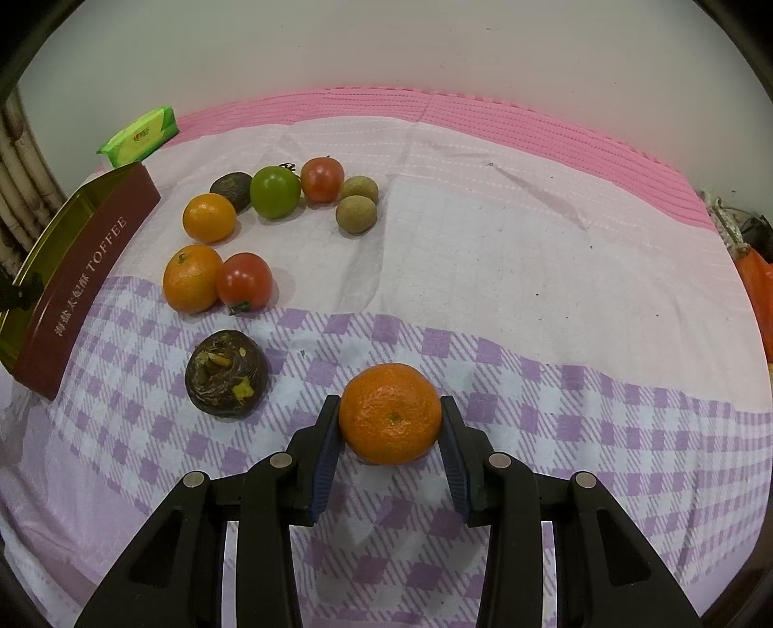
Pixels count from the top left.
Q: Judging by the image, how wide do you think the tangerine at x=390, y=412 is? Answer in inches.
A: roughly 1.4 in
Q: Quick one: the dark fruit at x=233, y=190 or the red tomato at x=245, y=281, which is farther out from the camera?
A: It would be the dark fruit.
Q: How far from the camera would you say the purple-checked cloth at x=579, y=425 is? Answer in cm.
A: The camera is 11.7 cm from the purple-checked cloth at x=579, y=425.
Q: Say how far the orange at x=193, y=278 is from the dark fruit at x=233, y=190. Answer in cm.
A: approx 9.1 cm
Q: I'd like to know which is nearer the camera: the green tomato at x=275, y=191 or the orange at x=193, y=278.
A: The orange, it seems.
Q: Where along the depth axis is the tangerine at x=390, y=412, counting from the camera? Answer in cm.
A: That's 9.7 cm.
